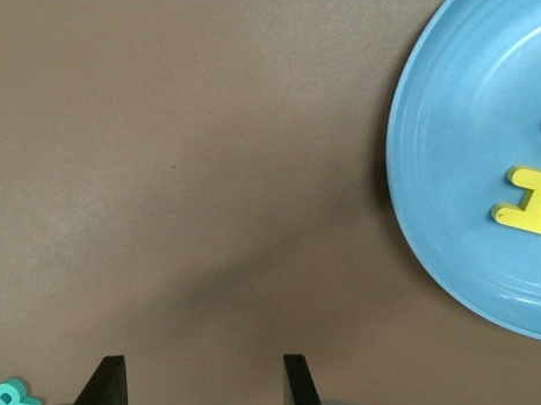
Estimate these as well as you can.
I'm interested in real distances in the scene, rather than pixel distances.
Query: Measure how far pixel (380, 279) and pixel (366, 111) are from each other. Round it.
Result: ~9 centimeters
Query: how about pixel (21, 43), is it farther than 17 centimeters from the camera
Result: yes
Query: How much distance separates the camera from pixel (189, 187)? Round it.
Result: ~26 centimeters
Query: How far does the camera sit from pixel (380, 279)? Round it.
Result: ~26 centimeters
